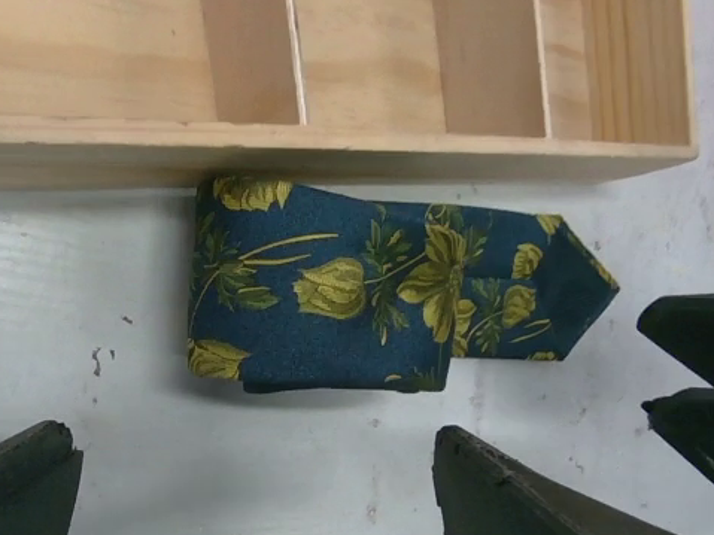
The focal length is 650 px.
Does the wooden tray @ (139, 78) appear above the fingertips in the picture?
Yes.
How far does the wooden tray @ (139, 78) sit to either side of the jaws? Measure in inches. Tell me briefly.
Probably 1.5 in to the left.
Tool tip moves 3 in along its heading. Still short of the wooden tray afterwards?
Yes.
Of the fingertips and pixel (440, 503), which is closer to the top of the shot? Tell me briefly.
The fingertips are closer to the top edge than pixel (440, 503).
